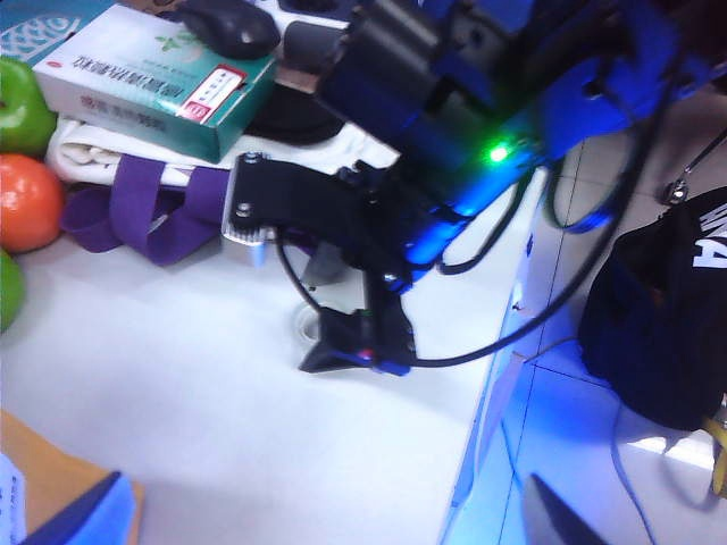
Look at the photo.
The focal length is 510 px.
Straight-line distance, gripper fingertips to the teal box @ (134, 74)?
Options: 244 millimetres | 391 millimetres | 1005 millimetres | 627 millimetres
391 millimetres
